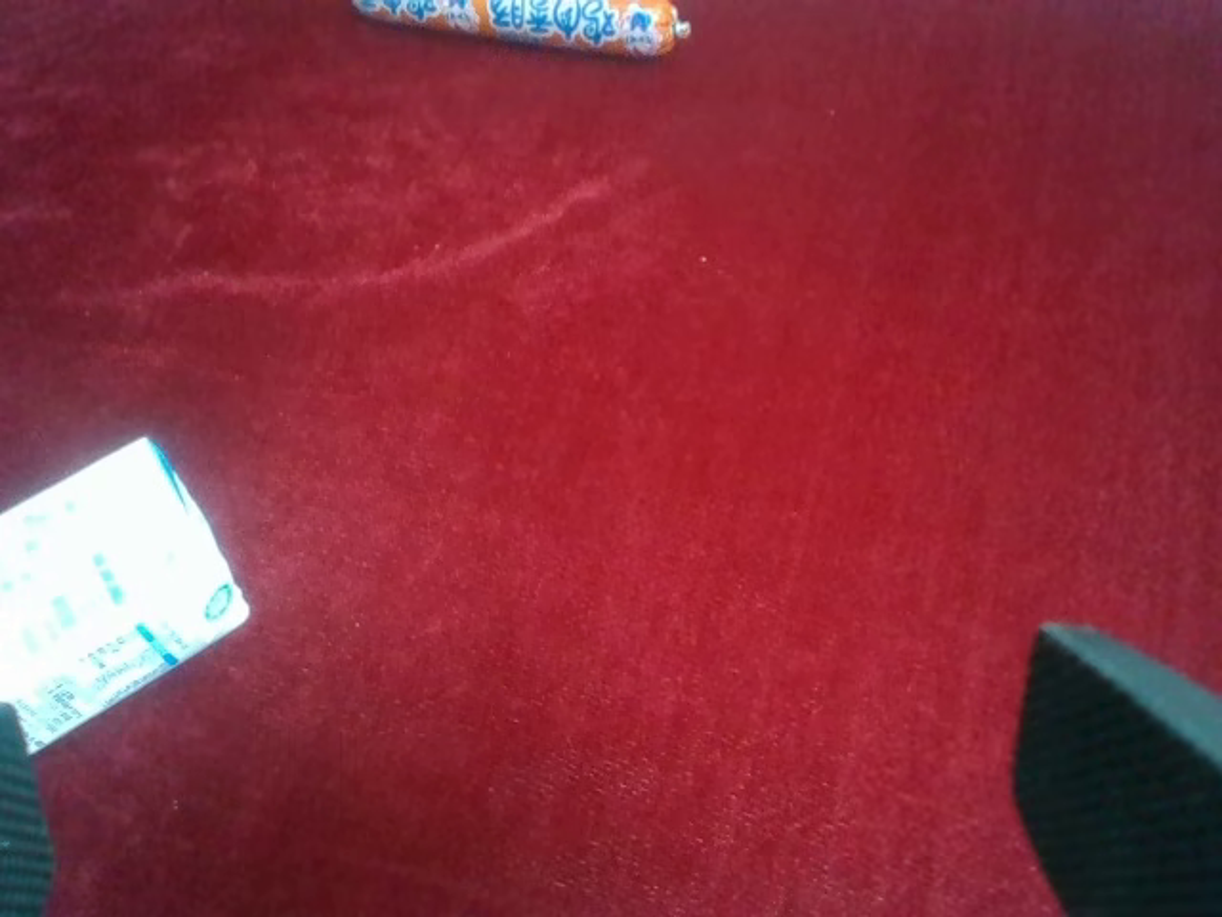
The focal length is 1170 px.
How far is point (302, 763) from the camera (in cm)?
37.5
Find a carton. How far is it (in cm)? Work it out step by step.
Location: (98, 593)
Opposite edges: (36, 495), (146, 685)
Apparent size = sqrt((146 - 36)^2 + (685 - 495)^2) = 220 px
Real size: about 7.3 cm
Depth = focal length * real size / apparent size = 1170 * 7.3 / 220 = 38.8 cm
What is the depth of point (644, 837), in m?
0.354
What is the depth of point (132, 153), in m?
0.539
